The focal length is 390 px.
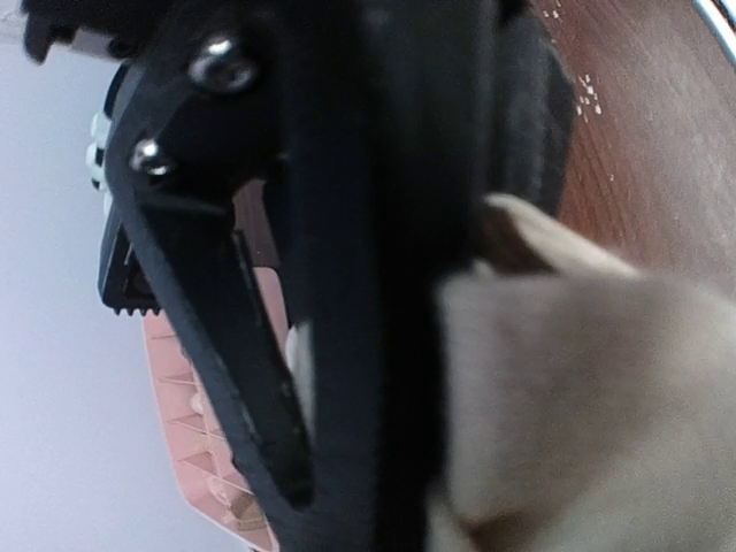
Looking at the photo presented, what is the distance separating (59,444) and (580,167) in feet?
2.14

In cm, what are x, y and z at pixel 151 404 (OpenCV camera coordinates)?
(-34.1, 17.5, 49.7)

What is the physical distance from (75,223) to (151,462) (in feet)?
1.25

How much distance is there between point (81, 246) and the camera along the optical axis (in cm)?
46.9

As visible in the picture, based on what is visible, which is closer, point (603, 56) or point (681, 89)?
point (681, 89)

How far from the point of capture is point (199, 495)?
44.5 centimetres

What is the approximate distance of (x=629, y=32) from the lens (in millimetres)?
184

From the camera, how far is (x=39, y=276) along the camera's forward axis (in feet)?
1.34

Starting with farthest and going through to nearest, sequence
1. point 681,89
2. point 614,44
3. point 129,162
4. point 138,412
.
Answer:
1. point 138,412
2. point 614,44
3. point 681,89
4. point 129,162

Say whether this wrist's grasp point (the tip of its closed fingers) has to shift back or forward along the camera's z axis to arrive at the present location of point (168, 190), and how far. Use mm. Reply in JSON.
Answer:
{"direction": "back", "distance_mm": 45}

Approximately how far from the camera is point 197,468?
17.84 inches

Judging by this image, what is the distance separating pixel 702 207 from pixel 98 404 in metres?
0.68

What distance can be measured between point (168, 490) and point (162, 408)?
14.1 centimetres

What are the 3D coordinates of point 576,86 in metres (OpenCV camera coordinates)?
(0.133, -0.135, 0.213)

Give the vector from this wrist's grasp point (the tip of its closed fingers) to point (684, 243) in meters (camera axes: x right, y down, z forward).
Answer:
(0.185, -0.080, 0.091)

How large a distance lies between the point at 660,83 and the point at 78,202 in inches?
28.28

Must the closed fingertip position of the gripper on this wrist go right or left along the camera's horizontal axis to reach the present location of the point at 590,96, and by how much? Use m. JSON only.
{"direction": "right", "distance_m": 0.140}

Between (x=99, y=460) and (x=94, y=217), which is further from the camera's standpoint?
(x=94, y=217)

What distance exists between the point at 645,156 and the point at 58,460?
2.291 feet

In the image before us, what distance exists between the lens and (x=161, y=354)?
18.57 inches

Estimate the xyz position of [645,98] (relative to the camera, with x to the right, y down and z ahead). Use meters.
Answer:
(0.171, -0.121, 0.187)

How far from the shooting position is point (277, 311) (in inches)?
14.81

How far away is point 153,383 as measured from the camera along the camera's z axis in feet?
1.50

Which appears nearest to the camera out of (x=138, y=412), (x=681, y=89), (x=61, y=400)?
(x=681, y=89)

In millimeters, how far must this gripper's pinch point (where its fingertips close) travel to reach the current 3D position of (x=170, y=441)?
491

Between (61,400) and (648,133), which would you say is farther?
(61,400)

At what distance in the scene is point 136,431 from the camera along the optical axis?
46.7 centimetres
